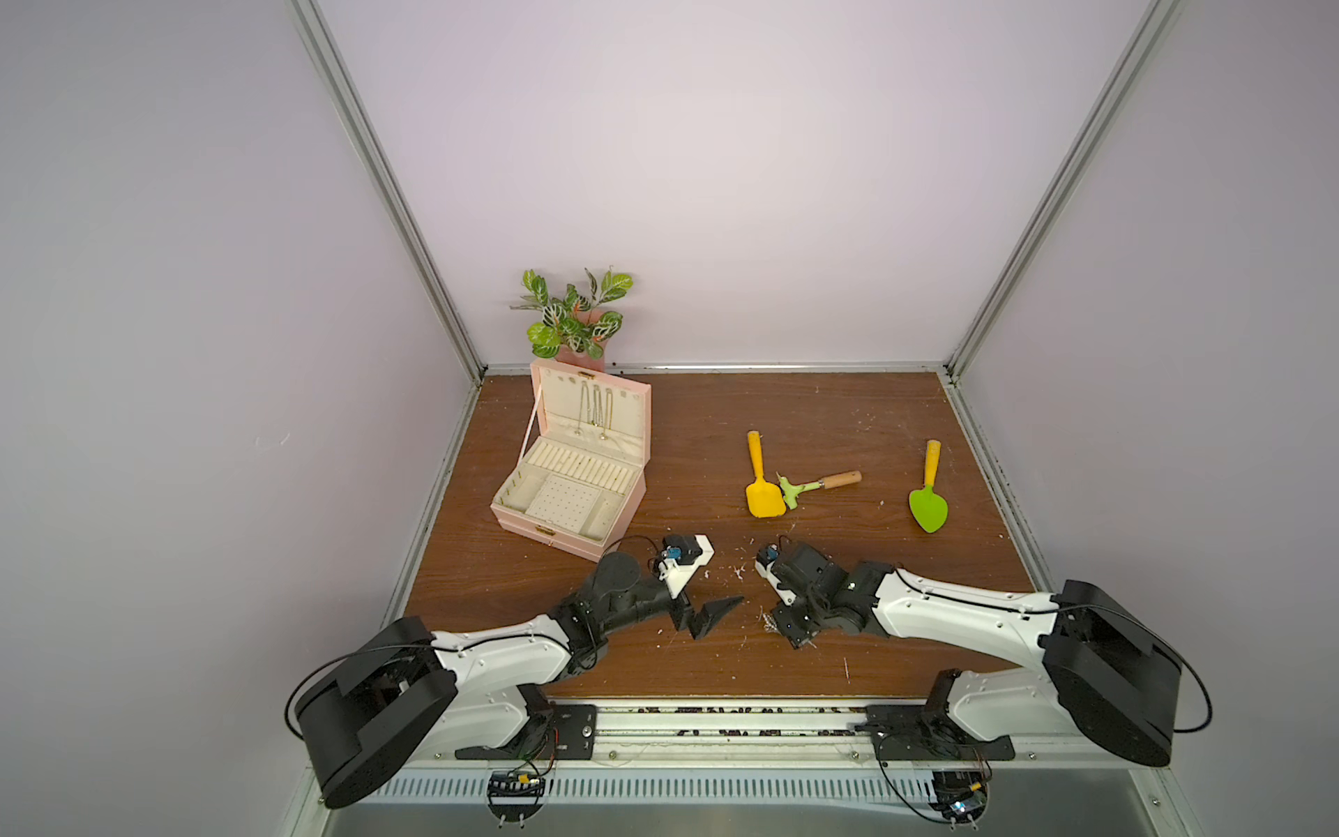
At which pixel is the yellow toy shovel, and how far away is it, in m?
(764, 499), 0.998 m
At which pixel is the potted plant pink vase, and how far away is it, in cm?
(573, 330), 90.6 cm
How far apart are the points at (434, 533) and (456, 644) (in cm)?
55.3
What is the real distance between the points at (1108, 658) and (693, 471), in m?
0.706
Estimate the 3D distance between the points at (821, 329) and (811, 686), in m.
0.751
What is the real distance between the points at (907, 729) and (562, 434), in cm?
76.1
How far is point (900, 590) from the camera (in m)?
0.577
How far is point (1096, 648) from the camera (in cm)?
47.8
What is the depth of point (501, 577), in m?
0.913
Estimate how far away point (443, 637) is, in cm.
50.0
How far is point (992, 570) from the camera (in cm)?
92.7
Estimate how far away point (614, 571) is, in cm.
63.7
